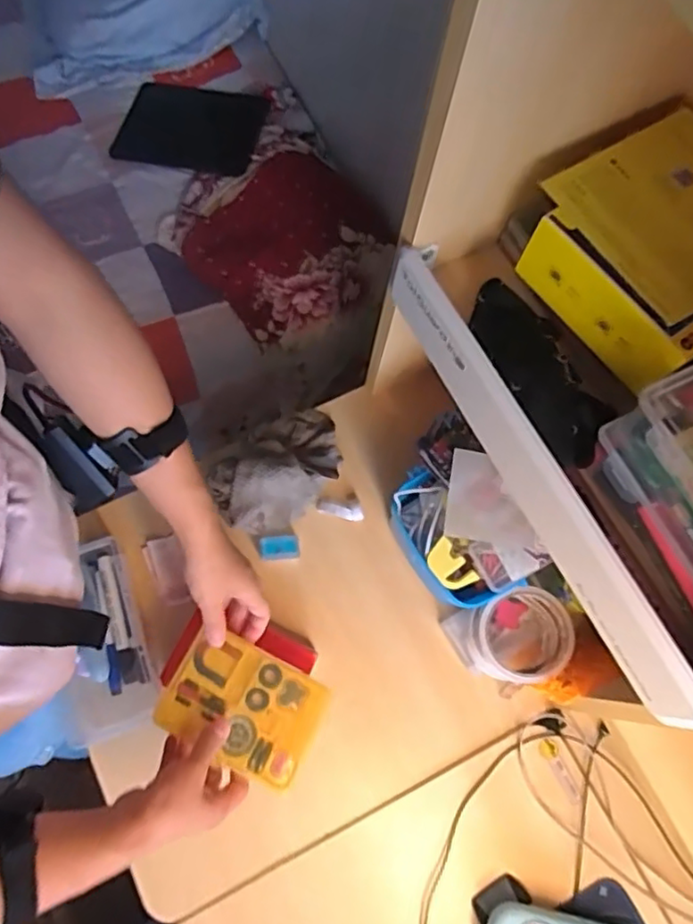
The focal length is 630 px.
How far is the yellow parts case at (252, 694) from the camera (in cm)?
57.2
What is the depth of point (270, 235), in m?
0.969
